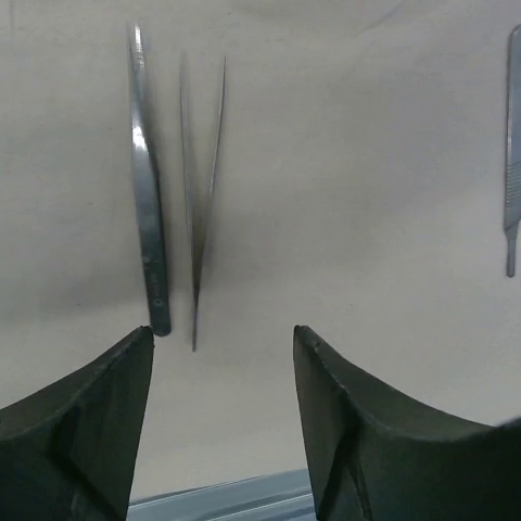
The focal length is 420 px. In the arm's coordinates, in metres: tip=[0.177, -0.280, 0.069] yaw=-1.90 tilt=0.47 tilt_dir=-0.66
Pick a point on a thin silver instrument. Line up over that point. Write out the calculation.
Thin silver instrument: at (520, 54)
Going straight down, the gripper lands at: (208, 272)
Offset right in the image ≈ 0.140 m
Offset up in the image ≈ 0.095 m
Image right, in the arm's axes = (cos(yaw), sin(yaw)) = (cos(-1.90), sin(-1.90)) = (-0.323, -0.946)
Image up, in the arm's axes = (-sin(yaw), cos(yaw)) = (0.946, -0.323)
Move = offset right × image right + offset up × image up = 0.140 × (-0.323, -0.946) + 0.095 × (0.946, -0.323) = (0.045, -0.163) m
Target = tip + move = (0.177, -0.280) + (0.045, -0.163) = (0.222, -0.443) m
Distance to move = √(0.045² + (-0.163)²) = 0.169 m
Lined up already (within 0.02 m)? 0.169 ≥ 0.02, so no
